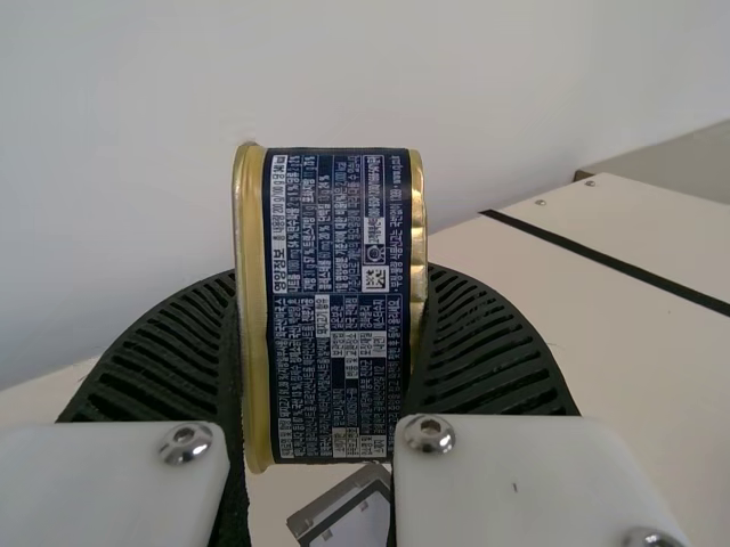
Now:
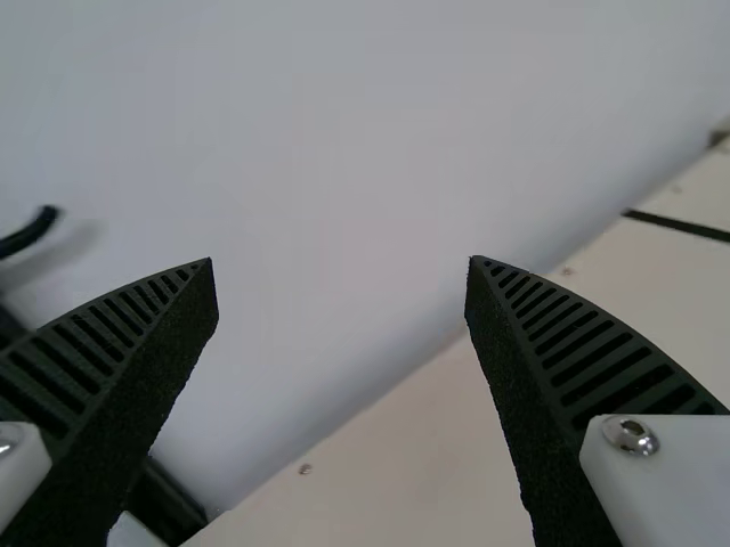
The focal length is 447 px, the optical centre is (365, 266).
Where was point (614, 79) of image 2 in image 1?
[507, 48]
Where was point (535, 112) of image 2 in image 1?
[413, 36]
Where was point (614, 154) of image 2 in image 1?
[487, 143]
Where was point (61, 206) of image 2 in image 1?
out of view
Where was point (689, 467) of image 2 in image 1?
on the gripper
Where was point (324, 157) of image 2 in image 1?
out of view
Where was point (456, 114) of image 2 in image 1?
out of view
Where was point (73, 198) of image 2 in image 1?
out of view
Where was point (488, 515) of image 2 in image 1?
out of view
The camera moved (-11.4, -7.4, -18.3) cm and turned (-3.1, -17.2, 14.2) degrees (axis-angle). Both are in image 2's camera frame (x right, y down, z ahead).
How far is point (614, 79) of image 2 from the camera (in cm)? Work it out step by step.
Same point in image 1: (507, 48)
Lens distortion: small
With the camera's turn undone = (507, 48) rotated by (3.1, 17.2, -14.2) degrees = (606, -68)
Shift in y = -68 - 79 = -147 px
Pixels from centre = -68 - 266 = -334 px
Depth = (focal length × move down - pixels from centre × move ahead) / shift = (447 × (-7.4) - (-334) × (-18.3)) / (-147) = (-3307.8 - 6112.2) / (-147) = -9420 / (-147) = 64.1 cm
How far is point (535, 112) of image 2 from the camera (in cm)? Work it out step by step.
Same point in image 1: (413, 36)
Lens distortion: small
With the camera's turn undone = (413, 36) rotated by (3.1, 17.2, -14.2) degrees = (491, -34)
Shift in y = -34 - 112 = -146 px
Pixels from centre = -34 - 266 = -300 px
Depth = (focal length × move down - pixels from centre × move ahead) / shift = (447 × (-7.4) - (-300) × (-18.3)) / (-146) = (-3307.8 - 5490) / (-146) = -8797.8 / (-146) = 60.3 cm
